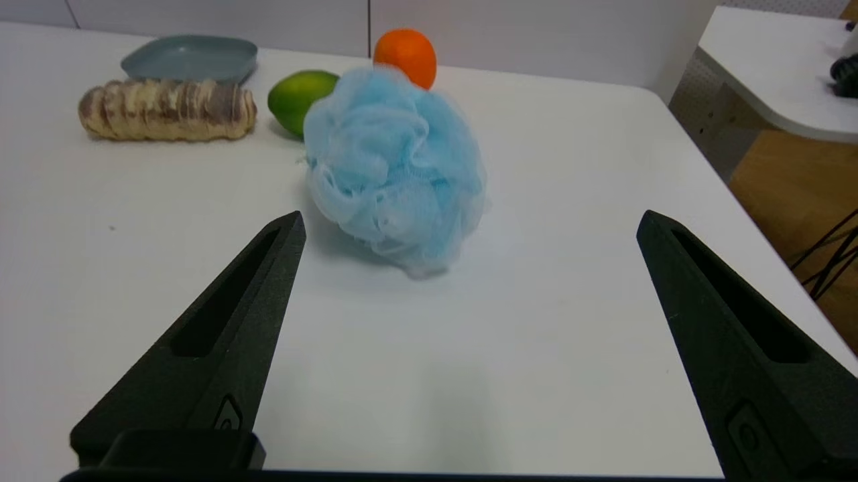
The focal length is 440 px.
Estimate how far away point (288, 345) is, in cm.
27.1
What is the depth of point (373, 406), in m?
0.247
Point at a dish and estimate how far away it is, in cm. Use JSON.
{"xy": [191, 59], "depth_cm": 54.0}
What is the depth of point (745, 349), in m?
0.074
